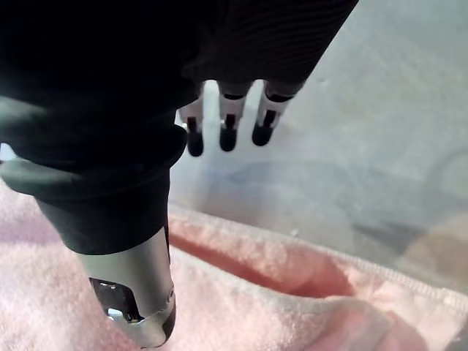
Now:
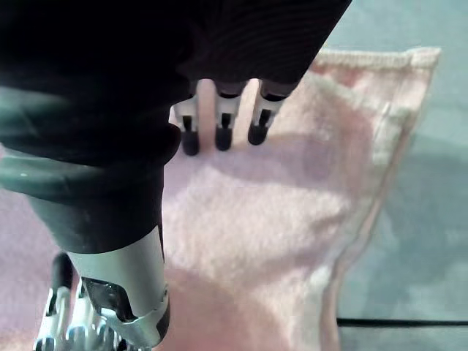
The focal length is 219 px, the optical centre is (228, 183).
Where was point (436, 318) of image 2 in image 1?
out of view
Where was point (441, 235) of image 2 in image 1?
out of view
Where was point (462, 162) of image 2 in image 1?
out of view
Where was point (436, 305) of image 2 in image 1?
out of view
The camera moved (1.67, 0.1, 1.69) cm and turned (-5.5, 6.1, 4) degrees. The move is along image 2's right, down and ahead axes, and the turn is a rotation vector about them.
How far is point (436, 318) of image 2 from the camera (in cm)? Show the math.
Match in image 1: out of view, so can't triangulate
Depth: about 25.6 cm
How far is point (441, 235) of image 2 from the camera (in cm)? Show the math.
Match in image 1: out of view, so can't triangulate
Depth: about 23.5 cm
